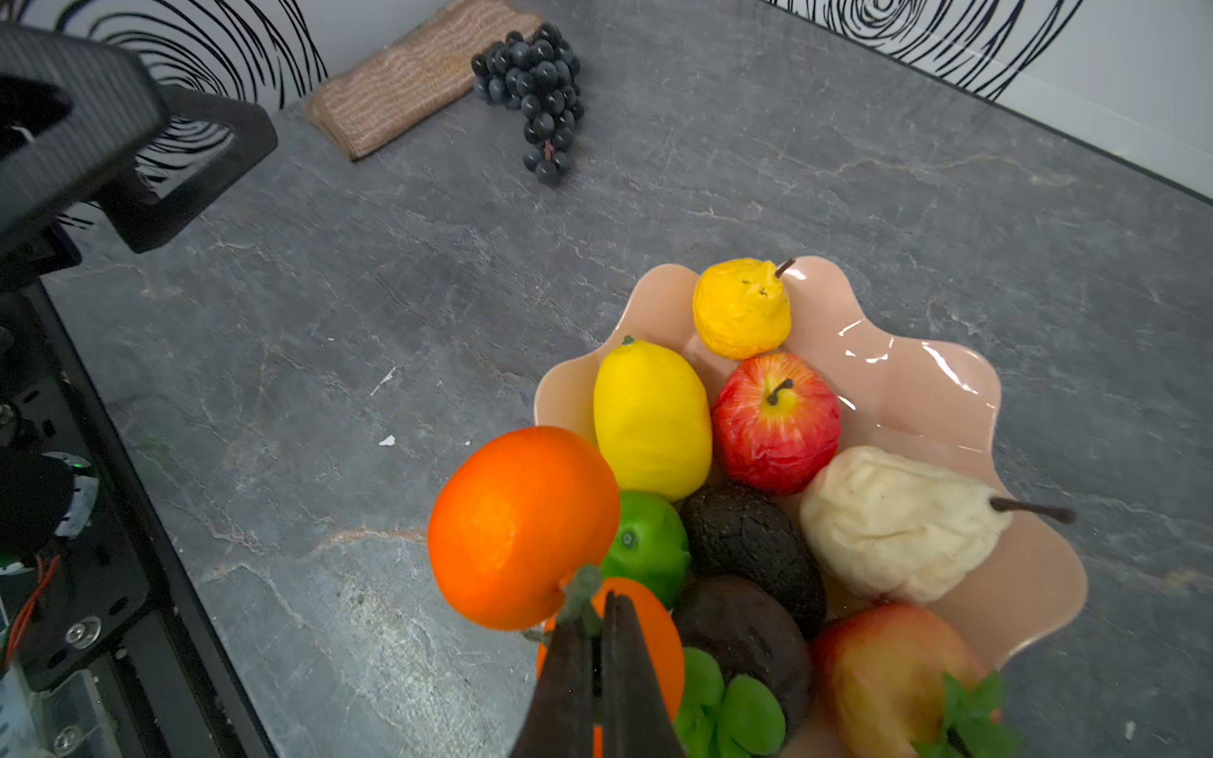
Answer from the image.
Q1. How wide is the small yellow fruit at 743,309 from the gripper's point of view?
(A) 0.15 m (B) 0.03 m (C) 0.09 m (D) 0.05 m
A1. D

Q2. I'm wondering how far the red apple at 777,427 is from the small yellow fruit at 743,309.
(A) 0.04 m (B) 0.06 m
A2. B

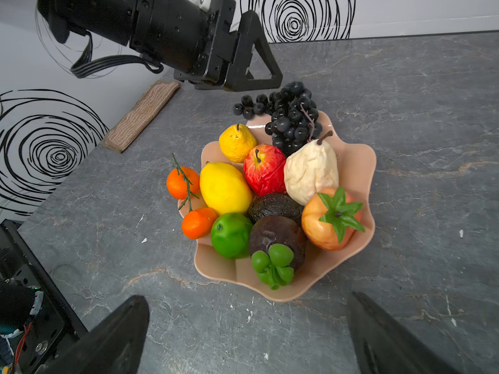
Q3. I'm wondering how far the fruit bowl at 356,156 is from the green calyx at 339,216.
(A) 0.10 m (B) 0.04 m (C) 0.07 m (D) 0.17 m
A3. A

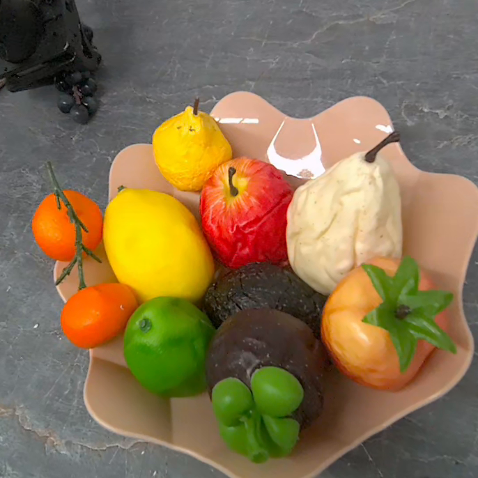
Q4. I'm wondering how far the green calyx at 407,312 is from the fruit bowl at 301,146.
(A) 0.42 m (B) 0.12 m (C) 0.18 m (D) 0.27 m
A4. C

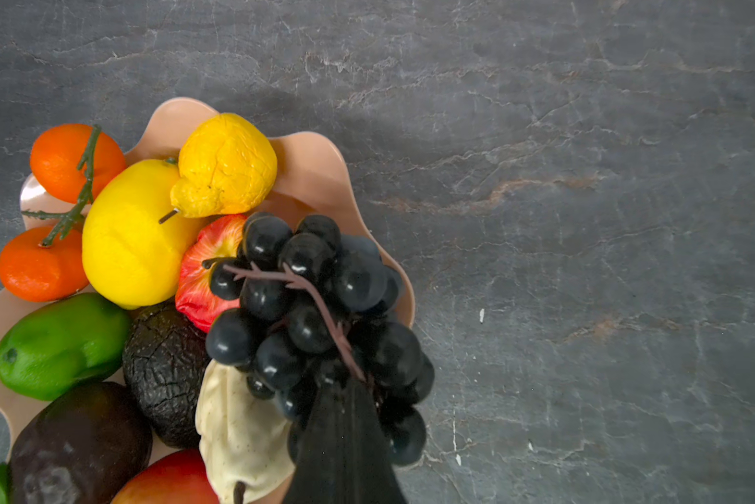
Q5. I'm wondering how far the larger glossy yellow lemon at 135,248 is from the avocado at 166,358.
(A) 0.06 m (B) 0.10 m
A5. A

